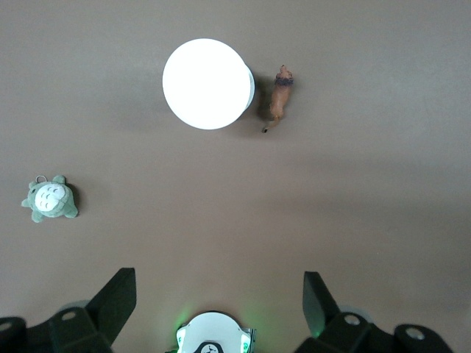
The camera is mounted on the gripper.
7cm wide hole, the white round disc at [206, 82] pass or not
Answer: No
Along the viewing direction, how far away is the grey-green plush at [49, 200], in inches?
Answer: 23.4in or so.
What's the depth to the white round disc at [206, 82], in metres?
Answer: Around 0.368m.
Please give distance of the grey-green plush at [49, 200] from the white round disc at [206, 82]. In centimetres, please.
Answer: Approximately 45.4cm.
